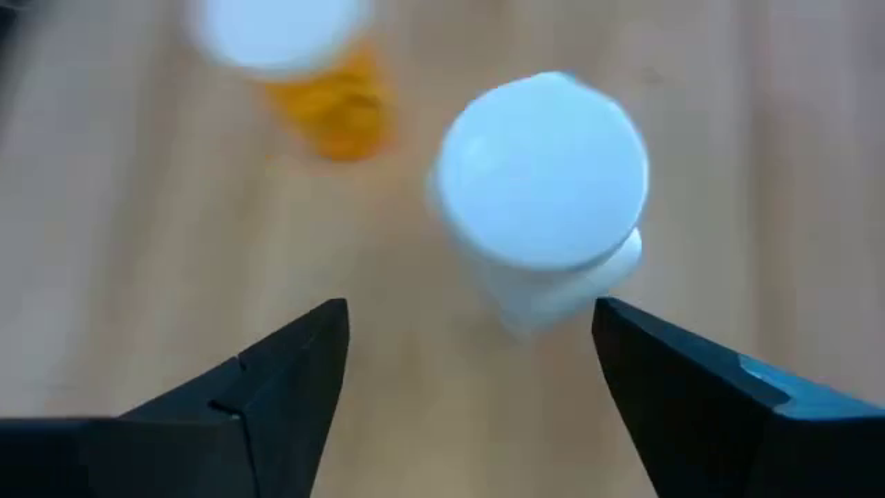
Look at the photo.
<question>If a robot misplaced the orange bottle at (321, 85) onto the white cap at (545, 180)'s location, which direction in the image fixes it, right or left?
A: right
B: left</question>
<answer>B: left</answer>
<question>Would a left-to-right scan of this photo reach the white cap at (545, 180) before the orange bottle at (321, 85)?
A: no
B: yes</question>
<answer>A: no</answer>
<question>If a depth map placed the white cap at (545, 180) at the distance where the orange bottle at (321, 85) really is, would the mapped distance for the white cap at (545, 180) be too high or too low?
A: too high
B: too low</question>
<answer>A: too high</answer>
